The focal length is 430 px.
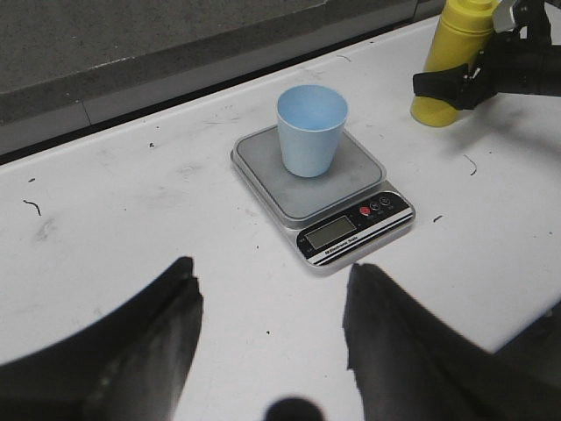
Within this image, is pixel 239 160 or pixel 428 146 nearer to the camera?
pixel 239 160

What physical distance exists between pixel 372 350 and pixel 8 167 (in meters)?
0.58

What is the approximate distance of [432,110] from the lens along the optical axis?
59.3 centimetres

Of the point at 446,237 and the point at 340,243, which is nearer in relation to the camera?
the point at 340,243

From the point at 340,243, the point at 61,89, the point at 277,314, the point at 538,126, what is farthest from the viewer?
the point at 538,126

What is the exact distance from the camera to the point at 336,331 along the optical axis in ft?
1.35

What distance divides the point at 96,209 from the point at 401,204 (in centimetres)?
35.1

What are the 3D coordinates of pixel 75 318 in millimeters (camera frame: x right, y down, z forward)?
(-197, 123, 416)

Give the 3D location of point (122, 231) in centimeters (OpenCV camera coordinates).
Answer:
(-17.8, 4.5, 48.4)

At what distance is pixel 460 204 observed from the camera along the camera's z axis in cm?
52.0

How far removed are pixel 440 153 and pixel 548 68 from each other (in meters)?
0.16

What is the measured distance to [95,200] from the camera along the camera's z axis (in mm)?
512

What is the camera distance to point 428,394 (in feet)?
0.24

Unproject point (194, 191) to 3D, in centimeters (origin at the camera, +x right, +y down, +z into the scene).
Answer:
(-10.6, 0.1, 52.4)

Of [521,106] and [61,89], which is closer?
[61,89]

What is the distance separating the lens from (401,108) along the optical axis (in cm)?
63.7

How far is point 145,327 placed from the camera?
0.266 feet

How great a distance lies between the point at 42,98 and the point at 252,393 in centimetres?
40.9

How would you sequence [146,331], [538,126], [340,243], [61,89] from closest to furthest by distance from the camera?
[146,331] < [340,243] < [61,89] < [538,126]

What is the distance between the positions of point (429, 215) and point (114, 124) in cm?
43.7

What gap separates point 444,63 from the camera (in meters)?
0.54

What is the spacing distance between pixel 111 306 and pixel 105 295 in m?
0.01

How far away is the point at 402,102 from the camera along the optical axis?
2.121 ft
